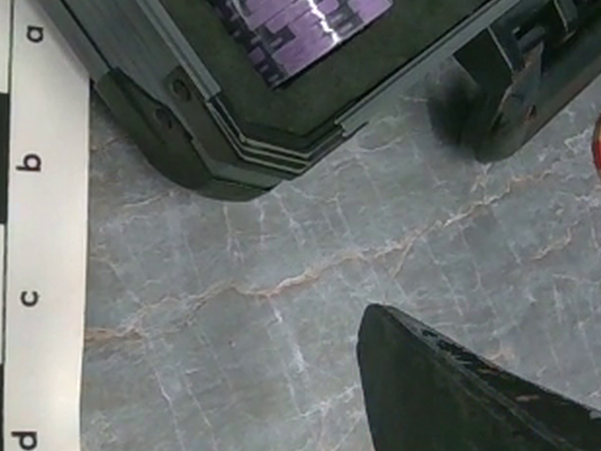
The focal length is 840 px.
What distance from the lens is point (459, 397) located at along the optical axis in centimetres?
11.1

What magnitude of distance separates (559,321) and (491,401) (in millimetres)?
223

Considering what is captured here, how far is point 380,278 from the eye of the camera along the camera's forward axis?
0.921 ft

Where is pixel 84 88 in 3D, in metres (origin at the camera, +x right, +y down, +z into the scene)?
(-0.062, -0.039, 0.234)

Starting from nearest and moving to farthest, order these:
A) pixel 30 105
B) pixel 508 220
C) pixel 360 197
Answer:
1. pixel 30 105
2. pixel 360 197
3. pixel 508 220

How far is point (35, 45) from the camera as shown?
22.8 centimetres

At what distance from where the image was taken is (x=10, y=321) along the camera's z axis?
0.695 ft

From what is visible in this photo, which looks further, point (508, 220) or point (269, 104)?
point (508, 220)

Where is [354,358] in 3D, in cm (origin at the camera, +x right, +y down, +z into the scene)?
(1.5, 4.1, 27.0)

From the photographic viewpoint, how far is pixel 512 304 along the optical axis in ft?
1.01

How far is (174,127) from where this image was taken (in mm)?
213

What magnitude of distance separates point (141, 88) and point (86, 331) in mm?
68

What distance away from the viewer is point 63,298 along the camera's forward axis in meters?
0.22

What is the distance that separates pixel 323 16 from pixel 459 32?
0.05 m

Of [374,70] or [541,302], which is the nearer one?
[374,70]

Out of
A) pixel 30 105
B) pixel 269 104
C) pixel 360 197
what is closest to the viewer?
pixel 269 104

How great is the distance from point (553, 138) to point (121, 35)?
18.7cm

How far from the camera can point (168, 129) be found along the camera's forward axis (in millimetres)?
216

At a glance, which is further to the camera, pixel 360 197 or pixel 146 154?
pixel 360 197

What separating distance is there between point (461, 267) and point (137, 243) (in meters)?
0.12

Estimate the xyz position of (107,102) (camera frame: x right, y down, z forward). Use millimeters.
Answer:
(-54, -35, 230)

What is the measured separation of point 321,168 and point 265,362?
6.5cm

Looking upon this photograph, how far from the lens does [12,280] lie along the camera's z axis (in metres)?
0.21
